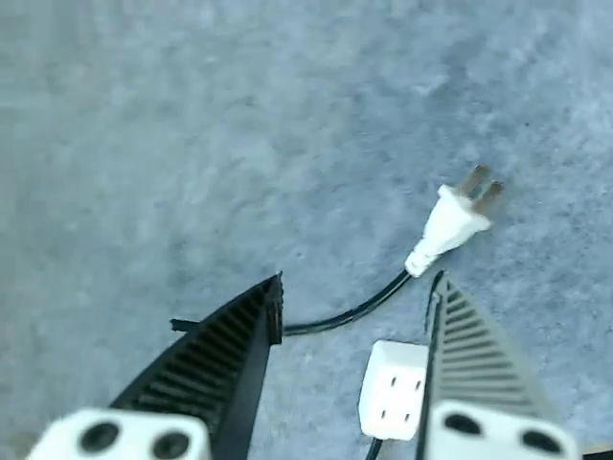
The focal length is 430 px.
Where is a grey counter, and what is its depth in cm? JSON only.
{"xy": [192, 144], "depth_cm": 17.3}
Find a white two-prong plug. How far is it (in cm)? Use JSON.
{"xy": [450, 222], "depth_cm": 16.8}
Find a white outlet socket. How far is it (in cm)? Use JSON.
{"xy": [392, 388], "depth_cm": 20.4}
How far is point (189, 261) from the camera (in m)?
0.196
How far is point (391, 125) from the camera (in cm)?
16.6
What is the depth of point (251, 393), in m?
0.102
